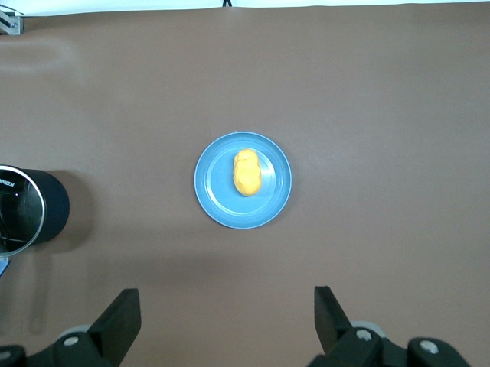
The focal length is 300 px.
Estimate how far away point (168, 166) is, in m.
0.624
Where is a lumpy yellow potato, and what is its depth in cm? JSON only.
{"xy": [247, 175], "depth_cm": 56.1}
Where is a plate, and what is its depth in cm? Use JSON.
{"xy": [235, 210], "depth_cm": 61.3}
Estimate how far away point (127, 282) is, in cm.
62.3
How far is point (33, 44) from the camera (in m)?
0.631
